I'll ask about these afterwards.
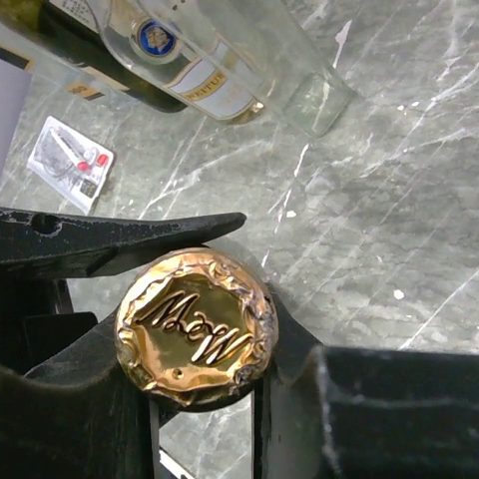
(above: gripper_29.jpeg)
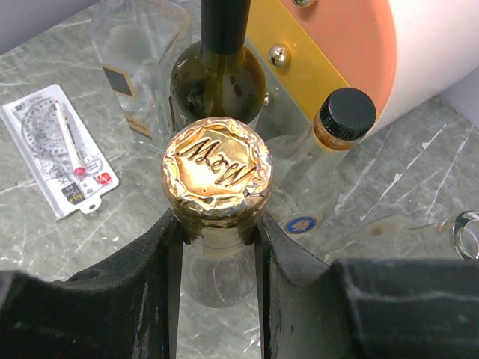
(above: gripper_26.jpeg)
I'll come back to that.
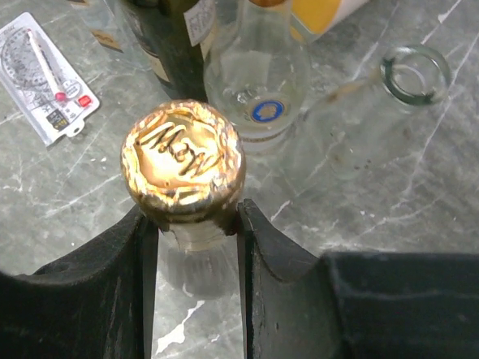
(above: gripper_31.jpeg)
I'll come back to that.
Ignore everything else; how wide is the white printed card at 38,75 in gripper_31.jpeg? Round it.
Best guess: 8 centimeters.
